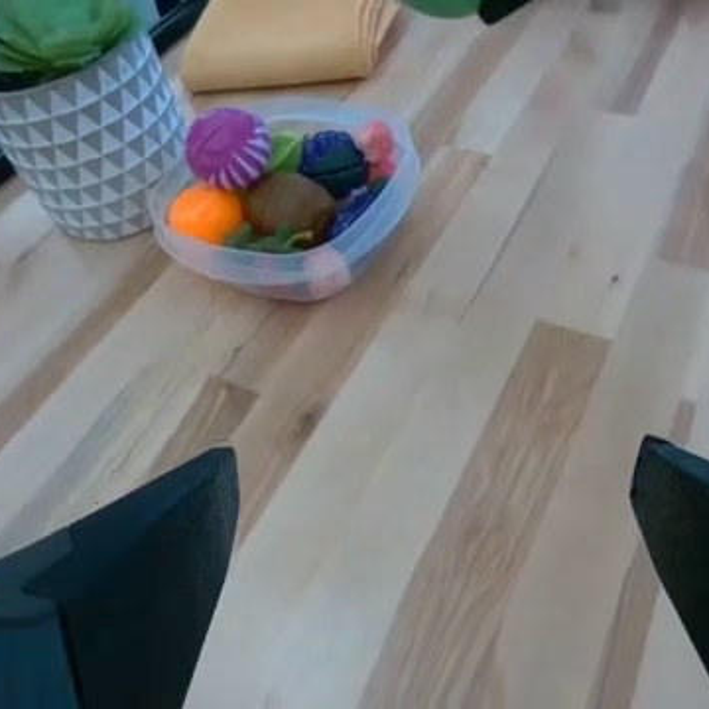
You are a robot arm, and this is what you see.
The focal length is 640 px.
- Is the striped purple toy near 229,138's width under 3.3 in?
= Yes.
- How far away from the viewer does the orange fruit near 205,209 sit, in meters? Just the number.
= 0.427
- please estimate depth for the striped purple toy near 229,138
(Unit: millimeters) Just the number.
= 411
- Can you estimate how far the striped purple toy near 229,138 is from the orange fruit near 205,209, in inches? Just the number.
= 1.9
